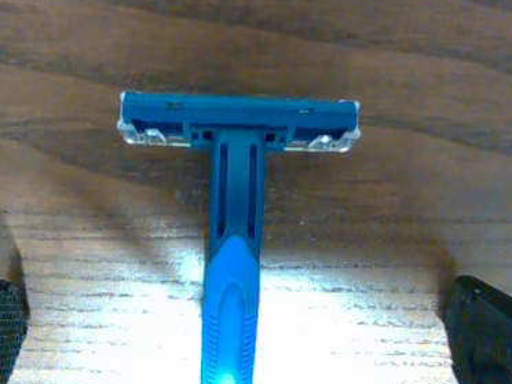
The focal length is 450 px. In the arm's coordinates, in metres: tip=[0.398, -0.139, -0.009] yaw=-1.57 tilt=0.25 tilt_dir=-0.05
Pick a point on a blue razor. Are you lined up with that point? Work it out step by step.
Blue razor: pixel (240, 127)
Where the gripper would land: (220, 302)
Error right in the picture ~ 0.003 m
Error up in the picture ~ 0.039 m
Picture right, in the arm's axes = (cos(yaw), sin(yaw)) = (cos(-1.57), sin(-1.57)) = (0.001, -1.000)
Picture up, in the arm's axes = (-sin(yaw), cos(yaw)) = (1.000, 0.001)
Move = error right * picture right + error up * picture up = 0.003 * (0.001, -1.000) + 0.039 * (1.000, 0.001) = (0.039, -0.003) m
Target = tip + move = (0.398, -0.139) + (0.039, -0.003) = (0.437, -0.142) m
Length of the move = sqrt(0.039**2 + (-0.003)**2) = 0.039 m
Lined up (within 0.02 m)? 0.039 >= 0.02, so no
